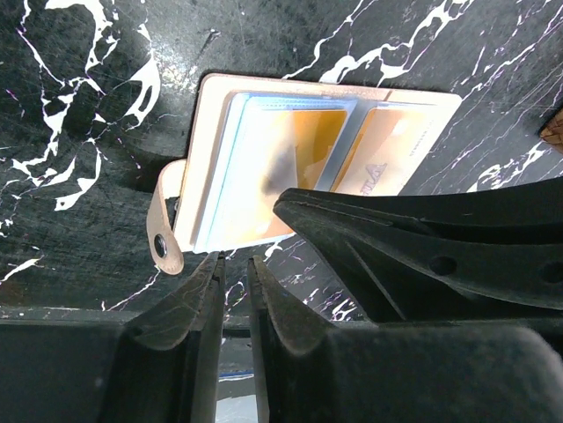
pixel x=306, y=382 vs pixel x=336, y=153 closest ... Pixel x=306, y=382.
pixel x=1, y=171 depth (from camera) ... 5.2 in.
pixel x=296, y=215 or pixel x=217, y=306 farther away ... Pixel x=296, y=215.
pixel x=488, y=22 camera range ... 8.1 in.
dist pixel x=306, y=382 to pixel x=296, y=215 ... 5.6 in.
pixel x=77, y=98 camera depth ... 5.1 in.
